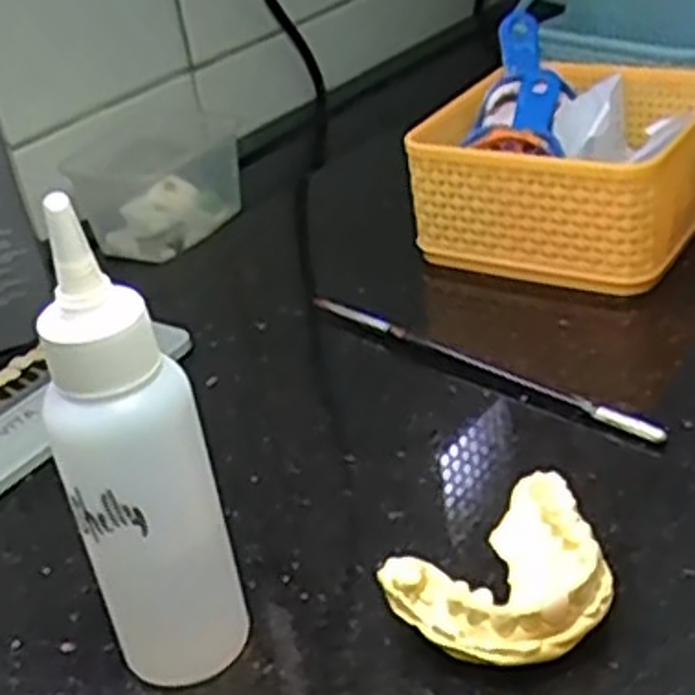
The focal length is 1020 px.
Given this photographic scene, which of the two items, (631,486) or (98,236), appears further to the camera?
(98,236)

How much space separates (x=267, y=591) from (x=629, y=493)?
5.16 inches

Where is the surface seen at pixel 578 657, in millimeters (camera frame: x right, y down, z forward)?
(68, 92, 298)

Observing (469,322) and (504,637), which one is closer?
(504,637)

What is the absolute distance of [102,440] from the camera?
26.8 cm

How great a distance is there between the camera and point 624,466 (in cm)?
37.1

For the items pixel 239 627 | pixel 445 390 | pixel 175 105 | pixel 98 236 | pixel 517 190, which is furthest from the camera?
pixel 175 105

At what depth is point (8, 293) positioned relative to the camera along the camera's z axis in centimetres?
52.9

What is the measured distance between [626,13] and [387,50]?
56.1cm

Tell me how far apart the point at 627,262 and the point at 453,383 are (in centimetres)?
10.4

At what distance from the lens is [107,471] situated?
270 mm

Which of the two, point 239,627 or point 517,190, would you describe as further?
point 517,190

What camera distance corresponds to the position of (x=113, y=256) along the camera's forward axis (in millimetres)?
621

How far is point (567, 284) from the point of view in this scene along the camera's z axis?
19.17 inches

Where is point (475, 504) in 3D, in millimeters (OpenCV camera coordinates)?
(46, 56, 360)

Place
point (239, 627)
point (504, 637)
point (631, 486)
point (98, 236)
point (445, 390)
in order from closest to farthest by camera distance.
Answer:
1. point (504, 637)
2. point (239, 627)
3. point (631, 486)
4. point (445, 390)
5. point (98, 236)

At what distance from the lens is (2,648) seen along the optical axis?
0.334 metres

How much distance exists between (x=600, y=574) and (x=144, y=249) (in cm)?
39.0

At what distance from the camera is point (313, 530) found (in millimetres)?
363

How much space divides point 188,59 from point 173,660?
20.36 inches

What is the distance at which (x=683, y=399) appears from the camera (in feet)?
1.307

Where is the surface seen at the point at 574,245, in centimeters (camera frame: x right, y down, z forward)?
(10.5, -4.7, 47.1)

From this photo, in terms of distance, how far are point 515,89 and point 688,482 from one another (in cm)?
27.3
